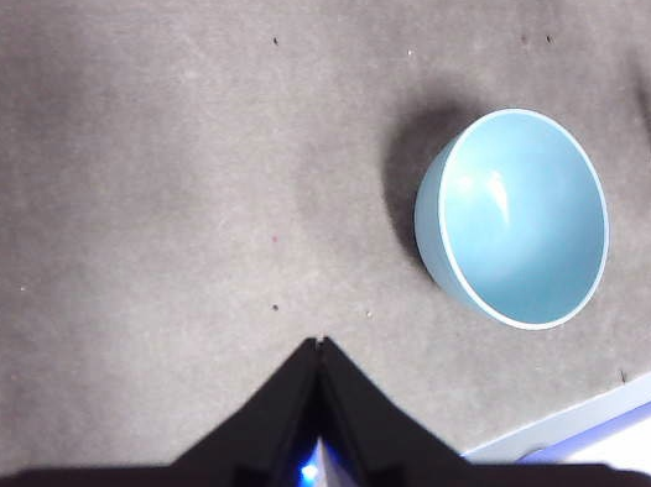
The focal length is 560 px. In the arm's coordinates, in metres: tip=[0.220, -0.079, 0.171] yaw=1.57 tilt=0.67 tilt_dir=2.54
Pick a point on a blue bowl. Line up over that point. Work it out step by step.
Blue bowl: pixel (513, 216)
Spot straight below the gripper: (181, 360)
Error right in the picture ~ 0.209 m
Error up in the picture ~ 0.089 m
Picture right, in the arm's axes = (cos(yaw), sin(yaw)) = (cos(1.57), sin(1.57)) = (0.001, 1.000)
Picture up, in the arm's axes = (-sin(yaw), cos(yaw)) = (-1.000, 0.001)
Move = error right * picture right + error up * picture up = 0.209 * (0.001, 1.000) + 0.089 * (-1.000, 0.001) = (-0.089, 0.209) m
Target = tip + move = (0.220, -0.079) + (-0.089, 0.209) = (0.131, 0.130) m
Length of the move = sqrt((-0.089)**2 + 0.209**2) = 0.227 m
Lined up already (within 0.02 m)? 0.227 >= 0.02, so no
